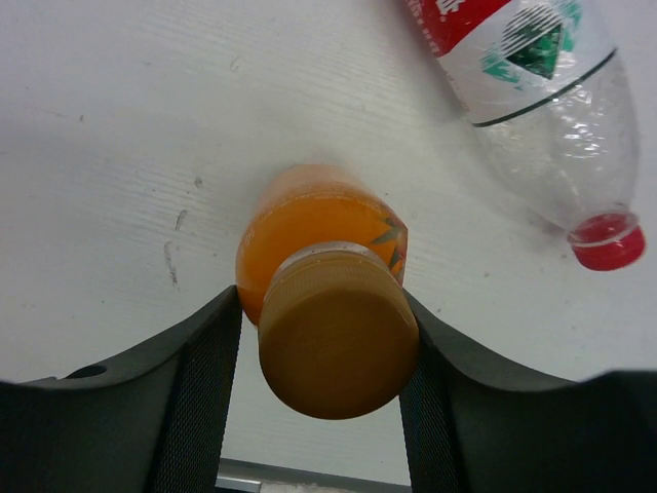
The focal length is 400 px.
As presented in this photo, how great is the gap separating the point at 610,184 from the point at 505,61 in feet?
0.266

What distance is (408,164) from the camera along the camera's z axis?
21.9 cm

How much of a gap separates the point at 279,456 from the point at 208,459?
17.3 centimetres

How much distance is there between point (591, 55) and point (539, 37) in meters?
0.023

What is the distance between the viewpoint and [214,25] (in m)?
0.190

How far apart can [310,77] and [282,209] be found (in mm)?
105

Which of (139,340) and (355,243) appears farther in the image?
(139,340)

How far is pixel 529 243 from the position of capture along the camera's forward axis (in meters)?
0.241

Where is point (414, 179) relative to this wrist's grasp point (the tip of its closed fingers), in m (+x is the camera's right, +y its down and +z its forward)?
(0.052, -0.063, 0.074)

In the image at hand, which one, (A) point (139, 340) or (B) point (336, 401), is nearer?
(B) point (336, 401)

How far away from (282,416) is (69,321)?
0.137m

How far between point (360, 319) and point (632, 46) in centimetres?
23.4

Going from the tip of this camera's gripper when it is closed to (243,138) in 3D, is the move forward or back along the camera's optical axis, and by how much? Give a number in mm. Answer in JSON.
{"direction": "forward", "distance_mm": 58}

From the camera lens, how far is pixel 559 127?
0.166 meters

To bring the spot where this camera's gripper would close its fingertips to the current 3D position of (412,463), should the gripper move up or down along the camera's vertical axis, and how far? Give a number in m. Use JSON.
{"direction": "down", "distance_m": 0.034}

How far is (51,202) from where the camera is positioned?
204 millimetres

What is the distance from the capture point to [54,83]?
189 millimetres

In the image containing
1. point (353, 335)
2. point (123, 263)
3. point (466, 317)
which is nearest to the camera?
point (353, 335)

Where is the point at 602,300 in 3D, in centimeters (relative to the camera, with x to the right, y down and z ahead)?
(17.4, 3.3, 25.8)

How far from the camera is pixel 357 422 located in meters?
0.262

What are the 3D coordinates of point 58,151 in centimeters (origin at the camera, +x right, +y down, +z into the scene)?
(-13.8, -4.9, 19.7)

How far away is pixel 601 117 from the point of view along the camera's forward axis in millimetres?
165

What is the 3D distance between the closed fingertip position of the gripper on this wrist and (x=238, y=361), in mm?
113

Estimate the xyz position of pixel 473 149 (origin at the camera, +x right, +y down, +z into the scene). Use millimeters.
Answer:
(77, -56, 221)

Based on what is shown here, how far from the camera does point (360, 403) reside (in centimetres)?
10.2

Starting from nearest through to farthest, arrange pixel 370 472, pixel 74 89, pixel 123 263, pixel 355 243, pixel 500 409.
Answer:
pixel 500 409
pixel 355 243
pixel 74 89
pixel 123 263
pixel 370 472

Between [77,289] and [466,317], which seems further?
[466,317]
